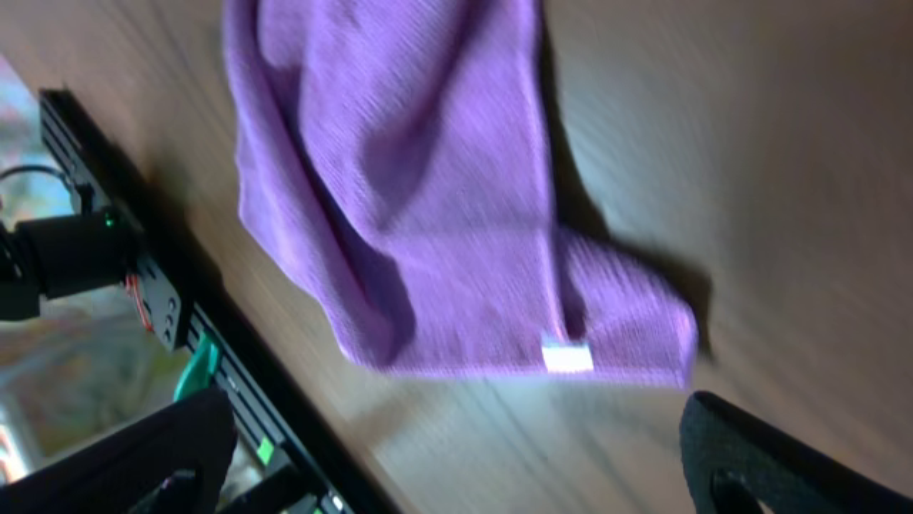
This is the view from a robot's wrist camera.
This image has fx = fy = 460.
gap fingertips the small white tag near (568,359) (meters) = 0.101
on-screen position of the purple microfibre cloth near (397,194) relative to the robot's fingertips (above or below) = above
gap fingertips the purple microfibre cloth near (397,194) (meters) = 0.119
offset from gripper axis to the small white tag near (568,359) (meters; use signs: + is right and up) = [0.046, -0.043]
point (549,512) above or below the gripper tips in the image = below
